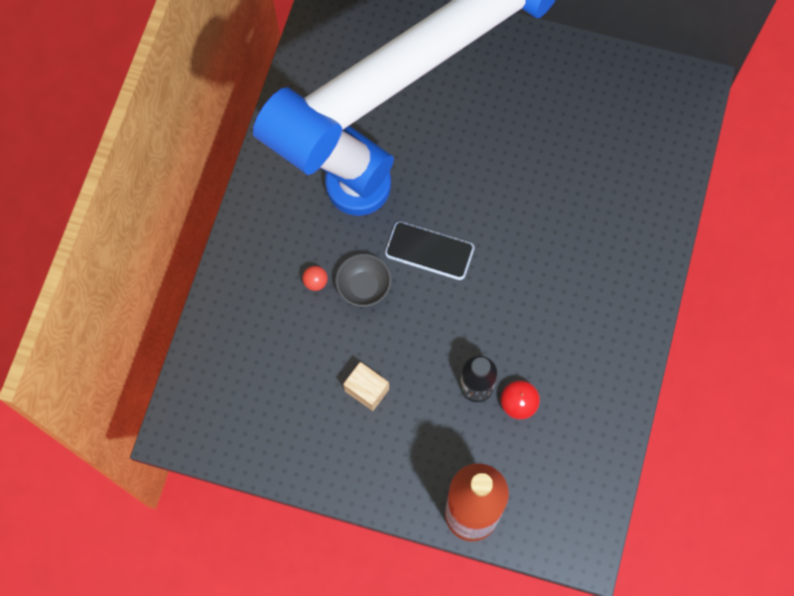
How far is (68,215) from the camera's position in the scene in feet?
9.903

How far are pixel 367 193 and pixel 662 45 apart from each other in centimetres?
64.2

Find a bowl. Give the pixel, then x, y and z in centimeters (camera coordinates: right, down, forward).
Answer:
[363, 280], at (-5.9, -3.1, 218.5)

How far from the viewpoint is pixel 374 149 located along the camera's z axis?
6.922 feet

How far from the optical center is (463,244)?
219.9cm

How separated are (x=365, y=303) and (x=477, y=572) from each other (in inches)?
34.27

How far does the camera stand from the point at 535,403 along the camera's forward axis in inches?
81.40

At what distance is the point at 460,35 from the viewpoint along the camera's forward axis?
1.878 metres

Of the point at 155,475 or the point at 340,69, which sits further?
the point at 155,475

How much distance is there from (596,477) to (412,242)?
518 millimetres

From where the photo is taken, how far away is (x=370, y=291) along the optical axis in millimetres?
2179

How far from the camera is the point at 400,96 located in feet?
7.542

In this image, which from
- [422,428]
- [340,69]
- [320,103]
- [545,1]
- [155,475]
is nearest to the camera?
[320,103]

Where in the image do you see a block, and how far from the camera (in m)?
[366, 386], 2.078 m

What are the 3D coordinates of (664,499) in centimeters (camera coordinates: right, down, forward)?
(60.3, 45.3, 279.2)

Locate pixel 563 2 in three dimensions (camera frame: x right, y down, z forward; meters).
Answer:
(0.305, -0.541, 2.272)

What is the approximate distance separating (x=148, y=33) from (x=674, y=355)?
1501 mm

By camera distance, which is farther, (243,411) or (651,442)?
(651,442)

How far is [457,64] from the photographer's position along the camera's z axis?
2319 millimetres
